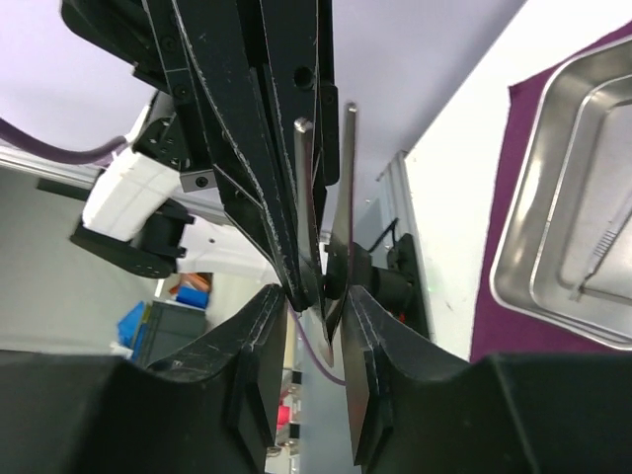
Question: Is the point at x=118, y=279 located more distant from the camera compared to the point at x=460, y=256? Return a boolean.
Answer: true

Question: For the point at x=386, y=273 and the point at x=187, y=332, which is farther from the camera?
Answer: point at x=187, y=332

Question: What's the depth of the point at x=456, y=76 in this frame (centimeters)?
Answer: 62.1

